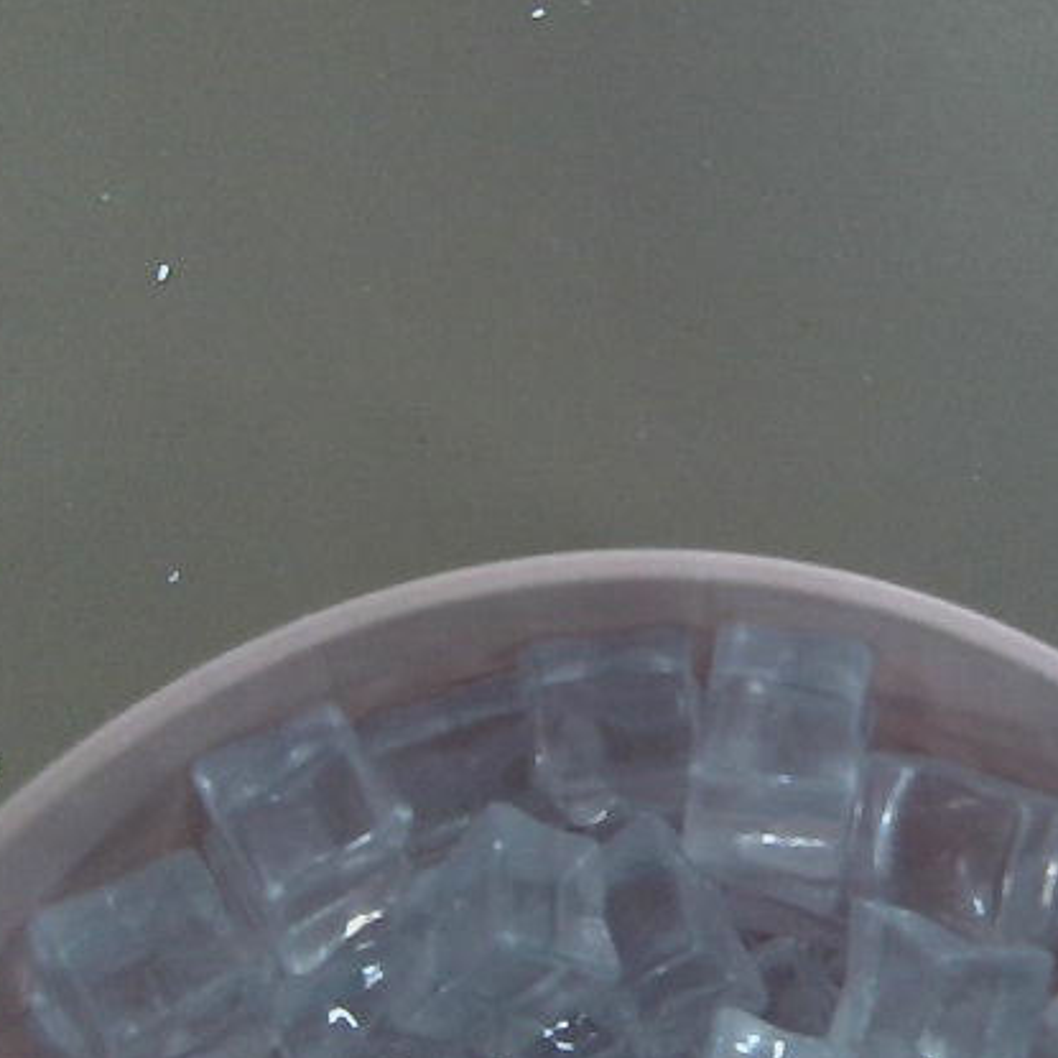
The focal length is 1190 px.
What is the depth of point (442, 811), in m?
0.156
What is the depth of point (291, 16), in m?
0.246
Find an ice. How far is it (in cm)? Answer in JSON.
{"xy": [309, 827], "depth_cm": 14.4}
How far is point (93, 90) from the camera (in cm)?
23.9
